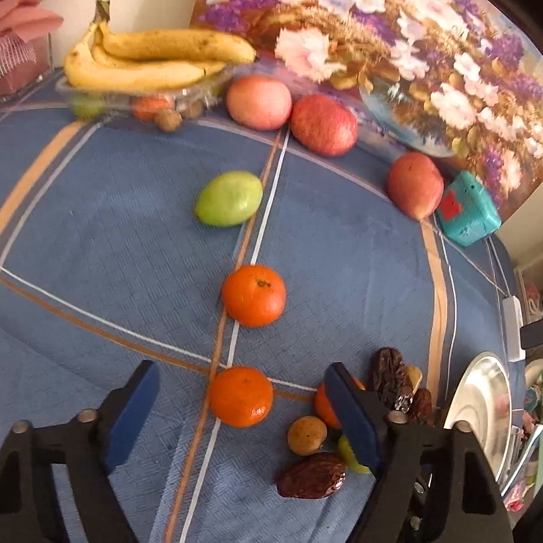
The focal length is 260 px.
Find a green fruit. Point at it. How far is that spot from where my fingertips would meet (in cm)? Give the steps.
Where the fingertips would meet: at (238, 360), depth ≈ 13.1 cm
Green fruit: at (229, 198), depth ≈ 17.0 cm
Forward = object depth - fingertip depth = 17.0 - 13.1 = 3.9 cm
Right of the fingertips ≈ -0.7 cm
Down from the fingertips ≈ -10.0 cm
Distance = sqrt(forward^2 + right^2 + down^2) = sqrt(3.9^2 + (-0.7)^2 + (-10.0)^2) = 10.8 cm
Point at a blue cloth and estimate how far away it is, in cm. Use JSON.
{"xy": [68, 250], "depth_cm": 16.0}
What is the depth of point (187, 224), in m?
0.187
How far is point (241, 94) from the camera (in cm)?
20.8
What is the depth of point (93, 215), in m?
0.173
